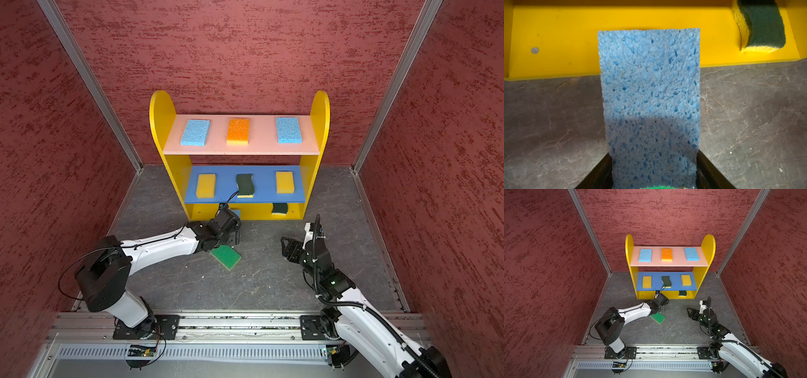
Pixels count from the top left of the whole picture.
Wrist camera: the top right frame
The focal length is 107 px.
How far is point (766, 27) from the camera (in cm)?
17.3
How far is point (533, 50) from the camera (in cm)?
15.3
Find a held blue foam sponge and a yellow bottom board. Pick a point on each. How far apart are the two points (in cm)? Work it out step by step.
Held blue foam sponge: pixel (649, 98), depth ≈ 7.9 cm
Yellow bottom board: pixel (569, 40), depth ≈ 16.1 cm
Gap across the image ≈ 14.7 cm
Depth gap = 16.1 - 7.9 = 8.2 cm
Straight-line distance = √(gap across the image² + depth gap²) = √(14.7² + 8.2²) = 16.8 cm
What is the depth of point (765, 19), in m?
0.174
